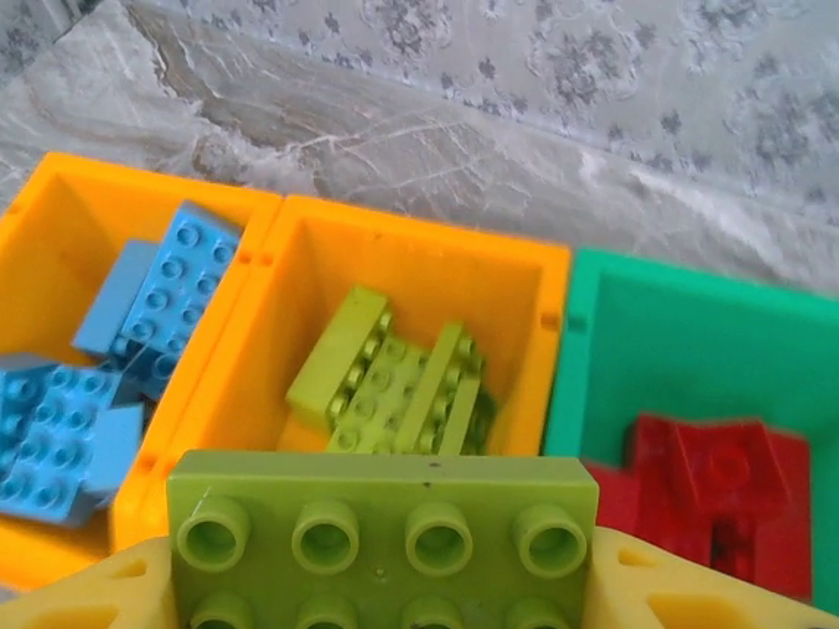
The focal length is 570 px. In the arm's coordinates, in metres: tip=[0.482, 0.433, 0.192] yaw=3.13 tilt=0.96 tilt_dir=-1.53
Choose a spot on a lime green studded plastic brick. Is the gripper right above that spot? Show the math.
Lime green studded plastic brick: at (385, 544)
Going straight down, the gripper lands at: (378, 569)
Offset right in the image ≈ 0.002 m
Offset up in the image ≈ 0.001 m
Image right, in the arm's axes = (cos(yaw), sin(yaw)) = (cos(3.13), sin(3.13)) = (-1.000, 0.012)
Image up, in the arm's axes = (-sin(yaw), cos(yaw)) = (-0.012, -1.000)
Move = offset right * image right + offset up * image up = 0.002 * (-1.000, 0.012) + 0.001 * (-0.012, -1.000) = (-0.002, -0.001) m
Goal = tip + move = (0.482, 0.433) + (-0.002, -0.001) = (0.480, 0.432) m
Length of the move = sqrt((-0.002)^2 + (-0.001)^2) = 0.002 m
Lined up (within 0.02 m)? 0.002 < 0.02, so yes
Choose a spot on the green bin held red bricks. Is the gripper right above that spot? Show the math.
Green bin held red bricks: at (707, 469)
Going straight down, the gripper lands at: (378, 569)
Offset right in the image ≈ 0.114 m
Offset up in the image ≈ 0.048 m
Image right, in the arm's axes = (cos(yaw), sin(yaw)) = (cos(3.13), sin(3.13)) = (-1.000, 0.012)
Image up, in the arm's axes = (-sin(yaw), cos(yaw)) = (-0.012, -1.000)
Move = offset right * image right + offset up * image up = 0.114 * (-1.000, 0.012) + 0.048 * (-0.012, -1.000) = (-0.115, -0.047) m
Goal = tip + move = (0.482, 0.433) + (-0.115, -0.047) = (0.367, 0.386) m
Length of the move = sqrt((-0.115)^2 + (-0.047)^2) = 0.124 m
Lined up (within 0.02 m)? 0.124 >= 0.02, so no
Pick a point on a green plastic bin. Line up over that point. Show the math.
Green plastic bin: at (693, 293)
Going straight down, the gripper lands at: (378, 569)
Offset right in the image ≈ 0.111 m
Offset up in the image ≈ 0.103 m
Image right, in the arm's axes = (cos(yaw), sin(yaw)) = (cos(3.13), sin(3.13)) = (-1.000, 0.012)
Image up, in the arm's axes = (-sin(yaw), cos(yaw)) = (-0.012, -1.000)
Move = offset right * image right + offset up * image up = 0.111 * (-1.000, 0.012) + 0.103 * (-0.012, -1.000) = (-0.112, -0.102) m
Goal = tip + move = (0.482, 0.433) + (-0.112, -0.102) = (0.370, 0.331) m
Length of the move = sqrt((-0.112)^2 + (-0.102)^2) = 0.151 m
Lined up already (within 0.02 m)? 0.151 >= 0.02, so no
